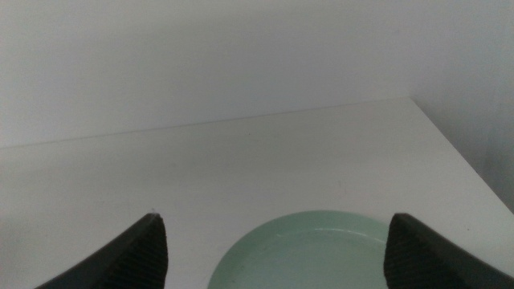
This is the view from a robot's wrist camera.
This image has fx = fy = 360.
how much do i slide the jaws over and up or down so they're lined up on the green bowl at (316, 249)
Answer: right 5.1 cm, then down 13.7 cm
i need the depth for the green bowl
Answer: 34.1 cm
